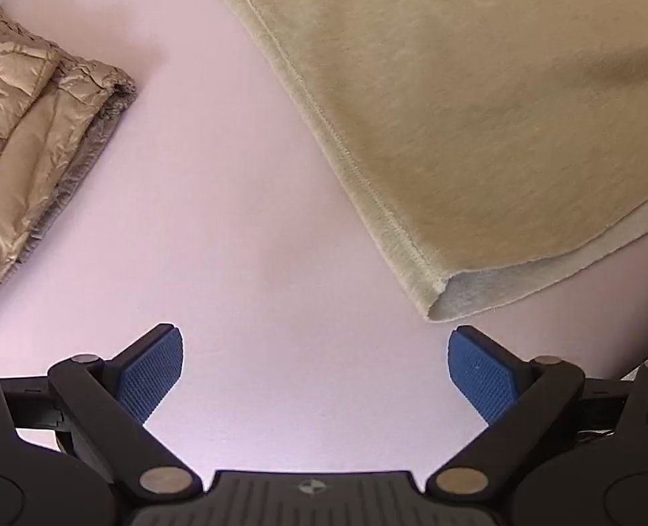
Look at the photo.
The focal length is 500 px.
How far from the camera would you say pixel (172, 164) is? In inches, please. 9.3 inches
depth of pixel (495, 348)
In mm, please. 120 millimetres
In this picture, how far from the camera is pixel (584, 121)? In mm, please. 225 millimetres
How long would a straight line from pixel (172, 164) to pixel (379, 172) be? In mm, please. 101 millimetres
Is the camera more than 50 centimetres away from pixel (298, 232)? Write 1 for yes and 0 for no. 0
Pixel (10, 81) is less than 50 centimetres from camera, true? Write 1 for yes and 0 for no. 1
